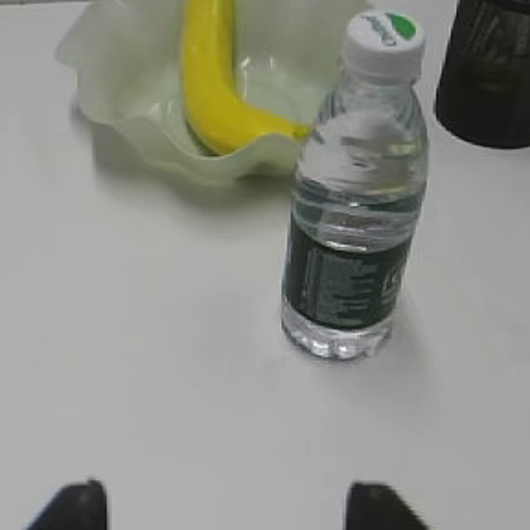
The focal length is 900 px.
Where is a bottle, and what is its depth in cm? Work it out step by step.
Location: (359, 183)
Endpoints: (296, 171), (422, 199)
Apparent size = sqrt((422 - 296)^2 + (199 - 171)^2) = 129 px
Real size: about 5.5 cm
Depth = focal length * real size / apparent size = 900 * 5.5 / 129 = 38.4 cm
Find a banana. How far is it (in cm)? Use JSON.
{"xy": [225, 122], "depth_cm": 53.8}
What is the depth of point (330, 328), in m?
0.43
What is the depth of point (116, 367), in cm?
44.9
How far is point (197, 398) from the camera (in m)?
0.44
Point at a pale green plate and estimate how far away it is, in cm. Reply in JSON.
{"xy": [295, 15], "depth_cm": 62.0}
